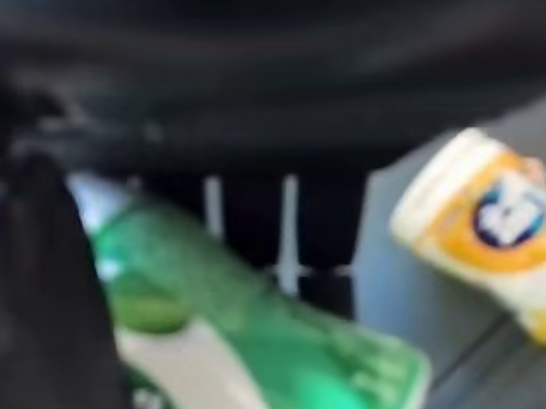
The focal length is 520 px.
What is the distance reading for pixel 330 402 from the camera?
0.08 metres

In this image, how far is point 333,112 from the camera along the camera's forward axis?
67mm

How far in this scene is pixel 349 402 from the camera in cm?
8.1

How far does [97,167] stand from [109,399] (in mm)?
43

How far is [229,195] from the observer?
113 mm

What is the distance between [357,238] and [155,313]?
6.5 cm

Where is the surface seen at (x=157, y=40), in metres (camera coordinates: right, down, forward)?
(-0.012, -0.016, 0.054)

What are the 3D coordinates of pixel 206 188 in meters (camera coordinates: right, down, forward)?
(-0.014, -0.003, 0.110)

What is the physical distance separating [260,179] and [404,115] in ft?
0.12

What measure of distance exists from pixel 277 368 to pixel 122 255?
0.03m

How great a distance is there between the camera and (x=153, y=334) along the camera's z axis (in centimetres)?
7.9

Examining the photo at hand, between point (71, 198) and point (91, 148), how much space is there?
0.01 meters

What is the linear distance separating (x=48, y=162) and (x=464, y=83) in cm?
5.0

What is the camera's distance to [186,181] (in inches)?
4.14

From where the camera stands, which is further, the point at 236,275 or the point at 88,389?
the point at 236,275

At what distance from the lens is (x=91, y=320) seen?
6.1 centimetres

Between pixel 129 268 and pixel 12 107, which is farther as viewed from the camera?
pixel 129 268

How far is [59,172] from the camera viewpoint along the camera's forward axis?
6.2cm

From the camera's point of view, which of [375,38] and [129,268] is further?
[129,268]

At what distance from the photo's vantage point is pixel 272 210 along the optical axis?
11.7 centimetres

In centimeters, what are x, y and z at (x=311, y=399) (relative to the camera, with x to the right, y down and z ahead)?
(0.6, 3.1, 8.0)
